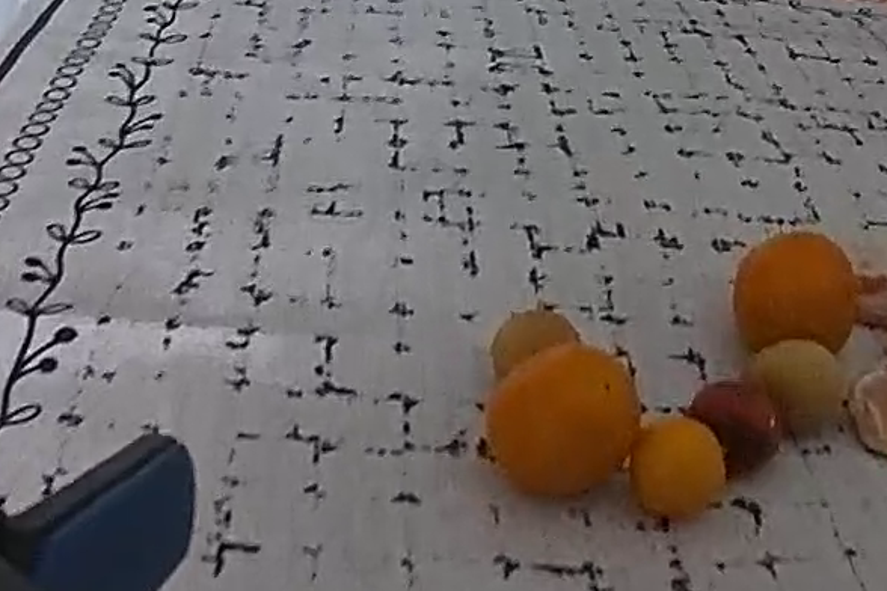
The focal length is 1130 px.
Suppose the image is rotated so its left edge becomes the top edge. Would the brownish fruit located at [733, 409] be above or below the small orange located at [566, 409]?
below
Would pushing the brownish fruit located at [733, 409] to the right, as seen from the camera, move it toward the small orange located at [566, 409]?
no
